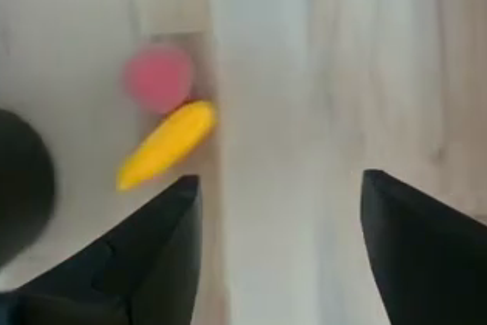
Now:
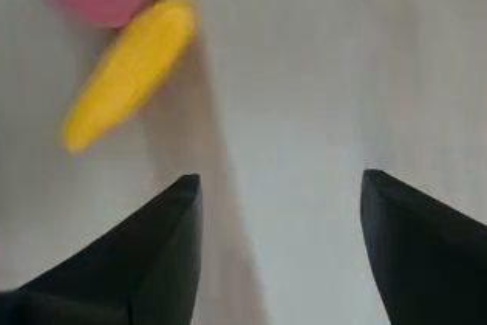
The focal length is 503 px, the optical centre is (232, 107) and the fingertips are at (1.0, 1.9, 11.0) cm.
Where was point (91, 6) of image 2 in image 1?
[150, 98]
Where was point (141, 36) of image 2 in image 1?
[178, 121]
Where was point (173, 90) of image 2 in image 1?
[193, 161]
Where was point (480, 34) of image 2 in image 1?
[407, 162]
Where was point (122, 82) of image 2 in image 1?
[160, 149]
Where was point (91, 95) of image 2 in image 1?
[139, 154]
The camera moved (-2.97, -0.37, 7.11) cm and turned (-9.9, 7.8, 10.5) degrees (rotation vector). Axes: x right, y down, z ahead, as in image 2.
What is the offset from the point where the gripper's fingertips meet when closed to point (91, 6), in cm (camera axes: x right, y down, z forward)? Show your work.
In image 1: (150, 98)
Lens distortion: small
Without the rotation = (150, 98) rotated by (9.9, -7.8, -10.5) degrees = (67, 31)
Parallax in y = 31 - 6 = 25 px
Pixels from centre = 31 - 107 = -76 px
Depth = (focal length * move down - pixels from centre * move ahead) / parallax = (503 * (-0.37) - (-76) * 7.11) / 25 = (-186.11 - (-540.36)) / 25 = 354.25 / 25 = 14.2 cm
Right of the camera = (x - centre x) * depth / focal length = (91 - 232) * 14.2 / 503 = -4.0 cm
Down from the camera = (y - centre y) * depth / focal length = (6 - 107) * 14.2 / 503 = -2.9 cm
From the fingertips = (right, down, depth) - fingertips = (-4.0, -2.9, 14.2) - (1.0, 1.9, 11.0) = (-5.0, -4.8, 3.2) cm
Between the fingers? no
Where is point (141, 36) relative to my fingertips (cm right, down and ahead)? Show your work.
In image 1: (178, 121)
Lens distortion: small
Without the rotation = (178, 121) rotated by (9.9, -7.8, -10.5) degrees = (102, 50)
Parallax in x = 102 - 141 = -39 px
Pixels from centre = 102 - 232 = -130 px
Depth = (focal length * move right - pixels from centre * move ahead) / parallax = (503 * (-2.97) - (-130) * 7.11) / (-39) = (-1493.91 - (-924.3)) / (-39) = -569.61 / (-39) = 14.6 cm
Right of the camera = (x - centre x) * depth / focal length = (141 - 232) * 14.6 / 503 = -2.6 cm
Down from the camera = (y - centre y) * depth / focal length = (36 - 107) * 14.6 / 503 = -2.1 cm
From the fingertips = (right, down, depth) - fingertips = (-2.6, -2.1, 14.6) - (1.0, 1.9, 11.0) = (-3.6, -4.0, 3.6) cm
Between the fingers? no
